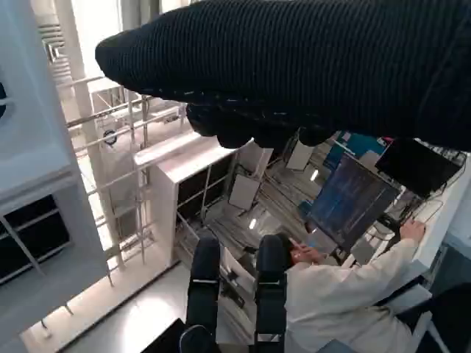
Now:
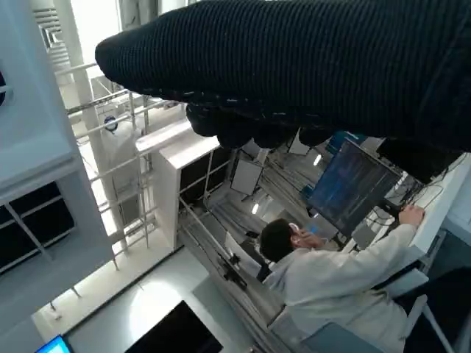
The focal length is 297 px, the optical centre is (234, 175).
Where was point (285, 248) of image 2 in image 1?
[285, 263]
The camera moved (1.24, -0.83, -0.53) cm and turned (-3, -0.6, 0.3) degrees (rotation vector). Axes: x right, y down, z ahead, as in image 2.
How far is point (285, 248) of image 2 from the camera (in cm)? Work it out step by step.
In image 1: (285, 263)
Lens distortion: small
With the camera's turn undone = (285, 263) rotated by (3, 0.6, -0.3) degrees = (288, 246)
Disparity in x = 288 − 285 = 3 px, too small to triangulate
Depth by eye ≈ 128.4 cm
